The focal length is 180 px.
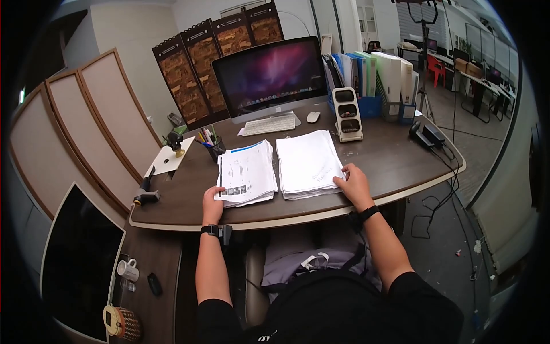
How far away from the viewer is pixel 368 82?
27.40 inches

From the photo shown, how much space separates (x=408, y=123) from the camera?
70.4cm

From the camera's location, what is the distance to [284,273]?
522 millimetres

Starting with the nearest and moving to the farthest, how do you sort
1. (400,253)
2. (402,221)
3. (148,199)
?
(400,253) → (148,199) → (402,221)

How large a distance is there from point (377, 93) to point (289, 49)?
0.488 meters

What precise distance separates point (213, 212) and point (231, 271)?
656mm

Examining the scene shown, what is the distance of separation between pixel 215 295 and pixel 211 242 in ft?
0.550

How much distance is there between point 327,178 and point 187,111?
2.708 meters

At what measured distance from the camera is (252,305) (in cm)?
47.5

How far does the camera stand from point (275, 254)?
0.617 m

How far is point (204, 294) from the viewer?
0.313 metres

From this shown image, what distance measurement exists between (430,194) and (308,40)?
1387 mm

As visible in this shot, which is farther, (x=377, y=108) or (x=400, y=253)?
(x=377, y=108)

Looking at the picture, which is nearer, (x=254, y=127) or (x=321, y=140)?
(x=321, y=140)

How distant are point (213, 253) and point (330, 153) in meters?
0.526

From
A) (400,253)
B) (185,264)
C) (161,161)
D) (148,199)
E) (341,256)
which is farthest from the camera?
(161,161)

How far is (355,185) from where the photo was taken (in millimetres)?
472

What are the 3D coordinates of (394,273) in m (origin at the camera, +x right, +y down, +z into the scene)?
(0.287, 0.255, 0.291)

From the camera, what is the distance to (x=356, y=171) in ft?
1.615

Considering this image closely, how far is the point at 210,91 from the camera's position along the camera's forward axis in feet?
8.010

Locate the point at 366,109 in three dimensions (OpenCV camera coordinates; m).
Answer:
(0.478, -0.298, 0.796)

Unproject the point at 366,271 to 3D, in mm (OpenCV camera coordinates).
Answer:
(288, 327, 427)

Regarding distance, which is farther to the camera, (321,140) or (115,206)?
(115,206)
